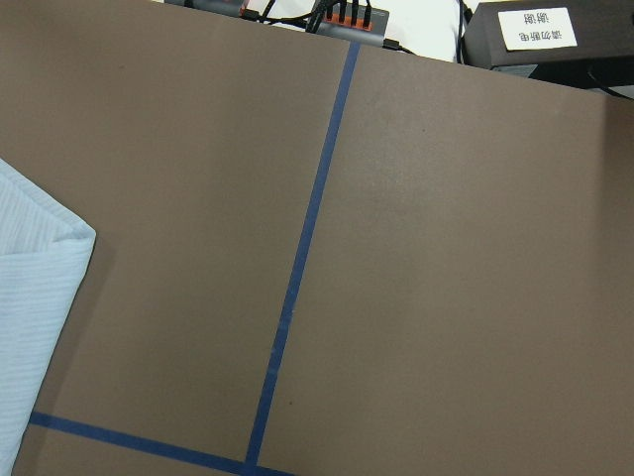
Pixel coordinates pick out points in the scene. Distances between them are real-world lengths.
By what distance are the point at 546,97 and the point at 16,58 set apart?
519mm

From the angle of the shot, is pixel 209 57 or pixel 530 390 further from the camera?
pixel 209 57

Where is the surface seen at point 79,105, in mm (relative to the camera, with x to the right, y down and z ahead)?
(-227, -125, 436)

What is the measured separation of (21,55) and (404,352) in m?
0.461

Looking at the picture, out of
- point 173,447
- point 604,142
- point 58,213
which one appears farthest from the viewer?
point 604,142

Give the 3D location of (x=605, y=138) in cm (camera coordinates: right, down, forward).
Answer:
(27.5, -9.4, 43.7)

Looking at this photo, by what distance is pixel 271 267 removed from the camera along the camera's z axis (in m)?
0.404

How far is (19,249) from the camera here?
404mm

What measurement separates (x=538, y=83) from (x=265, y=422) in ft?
1.327

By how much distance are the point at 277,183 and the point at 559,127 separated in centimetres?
27.5

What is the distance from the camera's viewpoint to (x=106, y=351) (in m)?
0.386

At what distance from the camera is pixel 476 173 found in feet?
1.402

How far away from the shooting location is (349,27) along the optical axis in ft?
1.769

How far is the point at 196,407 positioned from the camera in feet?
1.233

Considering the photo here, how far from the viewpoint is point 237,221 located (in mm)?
413

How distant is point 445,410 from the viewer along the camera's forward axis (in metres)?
0.379

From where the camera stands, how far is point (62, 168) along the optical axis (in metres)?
0.422

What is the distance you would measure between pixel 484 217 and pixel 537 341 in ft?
0.381

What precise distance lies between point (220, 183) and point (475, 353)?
0.887 ft

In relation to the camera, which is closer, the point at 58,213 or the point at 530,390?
the point at 530,390

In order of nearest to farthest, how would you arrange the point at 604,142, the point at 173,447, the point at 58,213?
the point at 173,447 → the point at 58,213 → the point at 604,142

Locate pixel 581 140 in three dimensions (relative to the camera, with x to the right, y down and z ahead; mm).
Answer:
(251, -92, 437)

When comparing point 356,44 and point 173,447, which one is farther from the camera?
point 356,44
